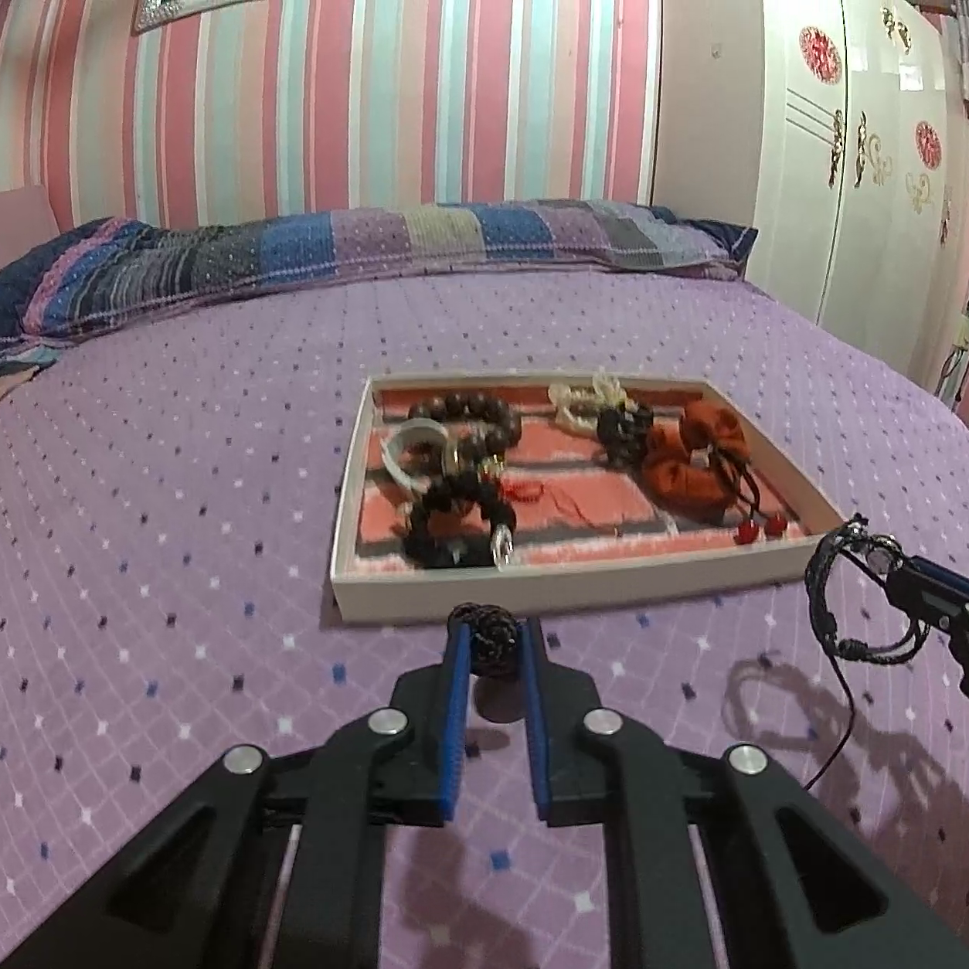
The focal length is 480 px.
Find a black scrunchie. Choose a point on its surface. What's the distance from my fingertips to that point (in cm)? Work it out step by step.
Where the fingertips would meet: pixel (490, 630), depth ≈ 13.1 cm
Black scrunchie: pixel (462, 552), depth ≈ 26.4 cm
Forward = object depth - fingertip depth = 26.4 - 13.1 = 13.3 cm
Right of the fingertips ≈ -1.6 cm
Down from the fingertips ≈ -1.0 cm
Straight-line distance = √(forward² + right² + down²) = √(13.3² + (-1.6)² + (-1.0)²) = 13.4 cm
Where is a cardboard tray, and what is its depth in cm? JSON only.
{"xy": [368, 597], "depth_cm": 22.5}
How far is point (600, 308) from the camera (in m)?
0.76
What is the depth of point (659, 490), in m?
0.32
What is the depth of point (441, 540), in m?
0.28
